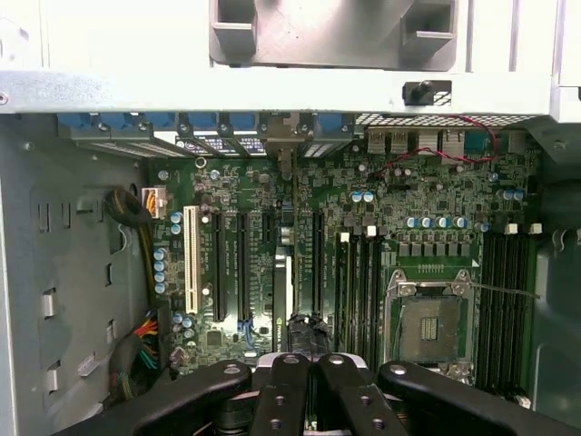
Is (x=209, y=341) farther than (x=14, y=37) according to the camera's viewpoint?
Yes

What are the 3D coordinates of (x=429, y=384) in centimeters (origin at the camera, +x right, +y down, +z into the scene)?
(3.7, 4.3, 9.5)

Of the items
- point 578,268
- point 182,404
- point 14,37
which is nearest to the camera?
point 182,404

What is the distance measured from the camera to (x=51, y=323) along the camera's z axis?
177 mm

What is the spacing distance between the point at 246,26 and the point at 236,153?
92mm

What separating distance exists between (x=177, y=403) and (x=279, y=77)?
115 millimetres

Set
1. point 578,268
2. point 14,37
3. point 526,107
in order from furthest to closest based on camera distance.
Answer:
point 578,268, point 14,37, point 526,107

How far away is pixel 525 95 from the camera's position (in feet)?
0.462

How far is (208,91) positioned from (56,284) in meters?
0.129

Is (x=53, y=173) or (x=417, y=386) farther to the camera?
(x=53, y=173)

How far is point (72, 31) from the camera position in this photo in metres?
0.296

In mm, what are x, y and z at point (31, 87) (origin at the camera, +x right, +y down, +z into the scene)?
(-99, -52, 136)

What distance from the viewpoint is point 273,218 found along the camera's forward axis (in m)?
0.293

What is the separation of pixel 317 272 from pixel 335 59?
0.179m

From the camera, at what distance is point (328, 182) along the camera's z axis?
0.292m

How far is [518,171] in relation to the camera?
0.295 metres

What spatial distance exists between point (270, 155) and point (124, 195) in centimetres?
10.9

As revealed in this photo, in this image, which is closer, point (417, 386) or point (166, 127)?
point (417, 386)

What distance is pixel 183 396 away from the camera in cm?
8.7

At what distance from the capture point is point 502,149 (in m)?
0.288

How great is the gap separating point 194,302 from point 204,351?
49 mm

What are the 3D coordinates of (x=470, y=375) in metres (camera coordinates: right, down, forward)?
(0.156, 0.132, 0.305)

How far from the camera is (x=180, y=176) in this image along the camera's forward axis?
0.948ft
